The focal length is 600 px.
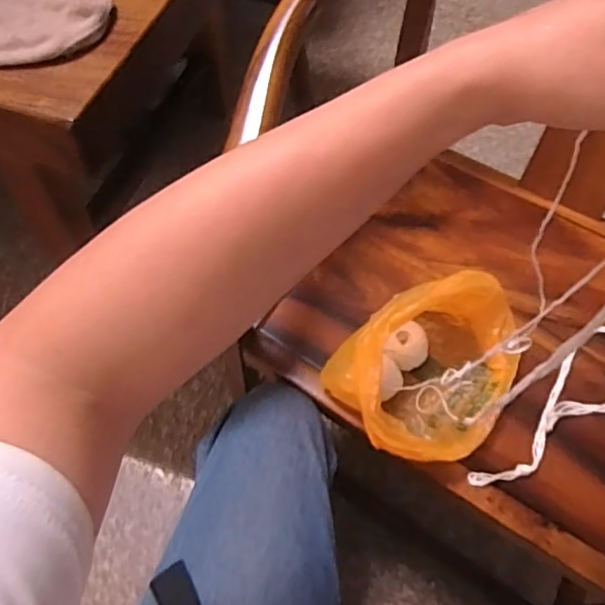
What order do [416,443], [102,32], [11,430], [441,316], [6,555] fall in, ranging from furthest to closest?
[441,316] > [416,443] > [102,32] > [11,430] > [6,555]

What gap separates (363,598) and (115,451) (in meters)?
0.868

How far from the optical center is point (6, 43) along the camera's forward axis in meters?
0.448

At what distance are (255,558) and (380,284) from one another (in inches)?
13.32

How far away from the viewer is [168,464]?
1.143 m

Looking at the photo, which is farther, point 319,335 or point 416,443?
point 319,335

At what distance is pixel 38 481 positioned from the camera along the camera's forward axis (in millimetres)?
201

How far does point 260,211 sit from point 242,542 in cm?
42.2

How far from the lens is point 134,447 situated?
3.708 feet

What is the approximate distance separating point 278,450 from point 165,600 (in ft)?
0.512

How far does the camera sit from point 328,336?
749 mm

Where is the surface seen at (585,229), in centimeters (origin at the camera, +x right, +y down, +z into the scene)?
(37.5, -10.0, 79.2)

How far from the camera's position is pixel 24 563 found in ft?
0.619

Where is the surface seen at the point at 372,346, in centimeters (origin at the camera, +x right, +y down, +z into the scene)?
(6.7, 3.9, 59.2)

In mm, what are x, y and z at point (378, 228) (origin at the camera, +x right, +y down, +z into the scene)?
(100, -100, 779)

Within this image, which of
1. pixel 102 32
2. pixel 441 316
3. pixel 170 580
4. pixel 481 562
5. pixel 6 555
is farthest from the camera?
pixel 481 562

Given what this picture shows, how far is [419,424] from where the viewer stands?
66.9 cm

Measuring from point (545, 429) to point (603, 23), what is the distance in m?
0.533

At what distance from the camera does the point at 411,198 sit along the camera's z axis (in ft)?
2.617

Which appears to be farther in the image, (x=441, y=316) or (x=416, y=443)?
(x=441, y=316)

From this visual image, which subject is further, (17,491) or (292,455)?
(292,455)

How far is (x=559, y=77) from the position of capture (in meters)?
0.209

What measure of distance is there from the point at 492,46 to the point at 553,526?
549 millimetres
